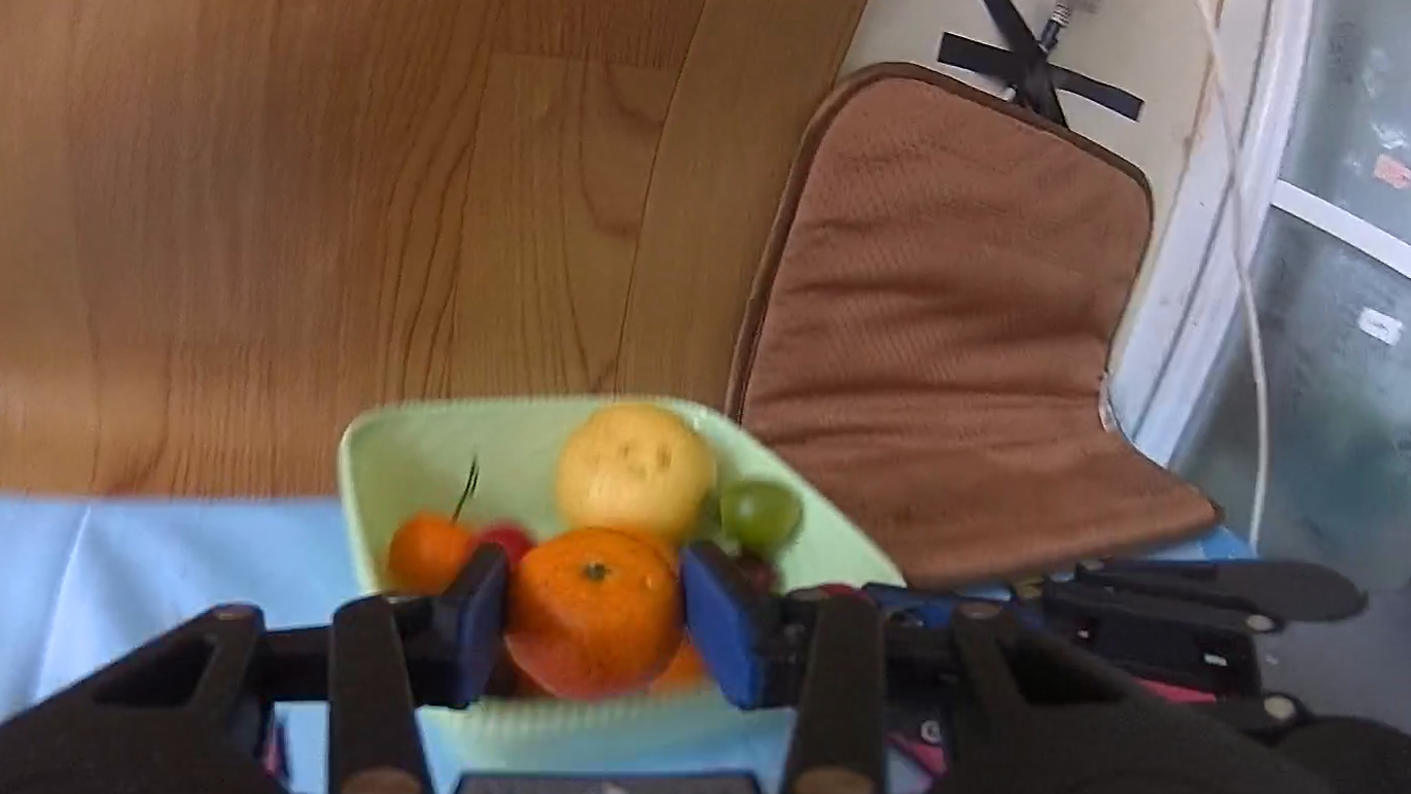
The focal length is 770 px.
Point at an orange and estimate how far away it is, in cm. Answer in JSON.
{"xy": [593, 620], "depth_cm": 13.2}
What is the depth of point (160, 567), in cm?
25.4
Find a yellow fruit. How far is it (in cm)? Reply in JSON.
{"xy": [635, 472], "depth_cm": 29.3}
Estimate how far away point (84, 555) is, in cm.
24.6
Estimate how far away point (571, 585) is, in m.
0.135
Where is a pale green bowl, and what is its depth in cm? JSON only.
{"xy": [423, 455], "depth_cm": 30.8}
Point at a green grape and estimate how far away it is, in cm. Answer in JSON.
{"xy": [760, 511], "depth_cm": 28.9}
